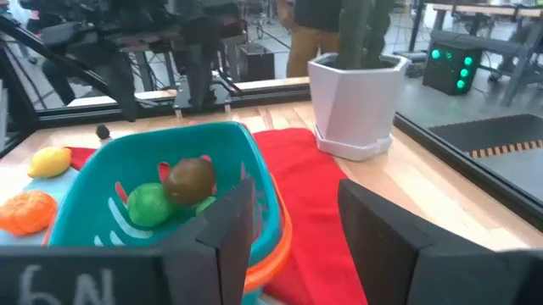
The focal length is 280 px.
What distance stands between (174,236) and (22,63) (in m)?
0.70

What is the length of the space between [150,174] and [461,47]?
12.352 feet

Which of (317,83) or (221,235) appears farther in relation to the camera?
(317,83)

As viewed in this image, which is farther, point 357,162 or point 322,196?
point 357,162

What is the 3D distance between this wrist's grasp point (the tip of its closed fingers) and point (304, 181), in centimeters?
28.2

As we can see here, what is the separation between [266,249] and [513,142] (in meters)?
2.80

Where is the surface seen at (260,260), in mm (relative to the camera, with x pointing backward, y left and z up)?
(-178, 6, -71)

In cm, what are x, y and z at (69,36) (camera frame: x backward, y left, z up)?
(-25.6, 18.8, 10.7)

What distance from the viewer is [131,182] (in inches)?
12.89

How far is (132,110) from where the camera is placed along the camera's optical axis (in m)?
0.27

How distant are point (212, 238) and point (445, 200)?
371 millimetres

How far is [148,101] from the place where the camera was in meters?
0.62

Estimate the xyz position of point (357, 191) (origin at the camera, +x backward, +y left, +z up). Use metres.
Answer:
(-0.097, -0.031, -0.014)

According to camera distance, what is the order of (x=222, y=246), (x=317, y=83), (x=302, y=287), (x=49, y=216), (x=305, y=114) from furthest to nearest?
(x=305, y=114) > (x=317, y=83) > (x=49, y=216) > (x=302, y=287) > (x=222, y=246)

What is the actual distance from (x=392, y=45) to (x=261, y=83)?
4.47 meters

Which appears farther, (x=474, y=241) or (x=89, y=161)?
(x=474, y=241)

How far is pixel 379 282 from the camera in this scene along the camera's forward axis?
7.7 centimetres

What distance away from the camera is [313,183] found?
1.264 feet

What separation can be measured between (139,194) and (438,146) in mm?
435

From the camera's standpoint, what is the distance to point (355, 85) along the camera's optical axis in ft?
1.21

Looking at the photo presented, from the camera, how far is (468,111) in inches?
108.22

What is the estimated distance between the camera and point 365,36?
373mm

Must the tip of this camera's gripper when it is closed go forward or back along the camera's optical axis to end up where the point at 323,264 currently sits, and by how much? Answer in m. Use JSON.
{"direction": "forward", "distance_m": 0.161}

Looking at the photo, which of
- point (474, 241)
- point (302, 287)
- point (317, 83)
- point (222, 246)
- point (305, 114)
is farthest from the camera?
point (305, 114)

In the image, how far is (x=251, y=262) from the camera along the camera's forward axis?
0.17 meters

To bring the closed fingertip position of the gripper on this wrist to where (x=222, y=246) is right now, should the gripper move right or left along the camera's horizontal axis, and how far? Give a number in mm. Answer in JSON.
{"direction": "left", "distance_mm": 22}

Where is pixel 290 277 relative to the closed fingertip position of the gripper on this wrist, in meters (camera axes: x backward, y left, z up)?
(-0.148, -0.008, -0.100)
